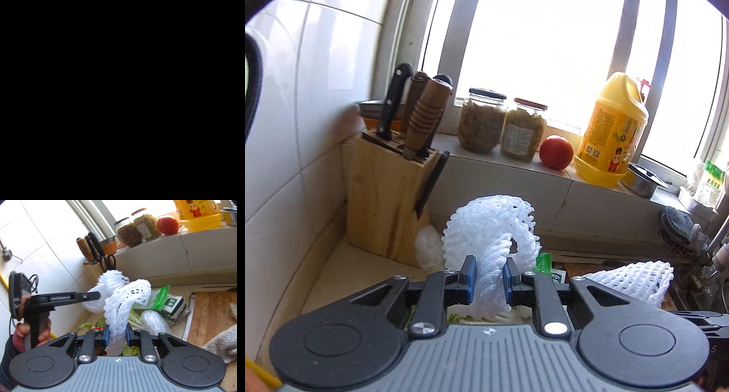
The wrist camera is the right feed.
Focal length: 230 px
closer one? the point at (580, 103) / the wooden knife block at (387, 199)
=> I'd say the wooden knife block at (387, 199).
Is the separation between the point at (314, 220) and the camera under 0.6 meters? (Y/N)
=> Y
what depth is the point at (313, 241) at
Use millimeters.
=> Its depth is about 291 millimeters.
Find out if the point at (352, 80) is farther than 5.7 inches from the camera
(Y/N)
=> Y
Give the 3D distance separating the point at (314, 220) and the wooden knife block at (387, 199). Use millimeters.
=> Estimated: 147 millimeters.
